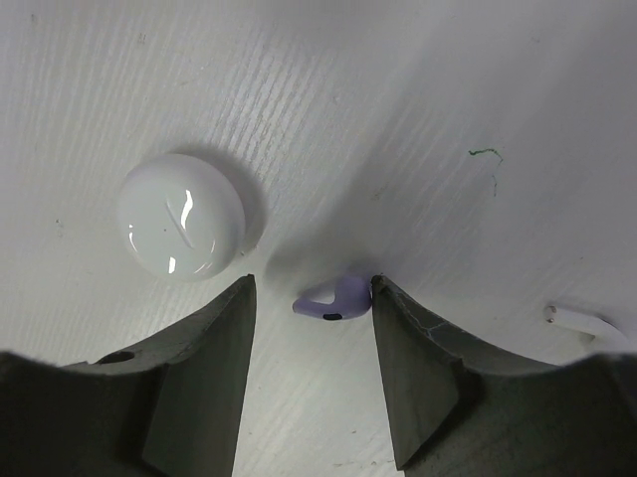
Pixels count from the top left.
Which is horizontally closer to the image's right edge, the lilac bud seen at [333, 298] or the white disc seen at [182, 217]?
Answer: the lilac bud
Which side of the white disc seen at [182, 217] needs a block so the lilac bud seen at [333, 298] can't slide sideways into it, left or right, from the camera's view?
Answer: right
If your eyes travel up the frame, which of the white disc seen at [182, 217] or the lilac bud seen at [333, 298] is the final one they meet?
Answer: the white disc
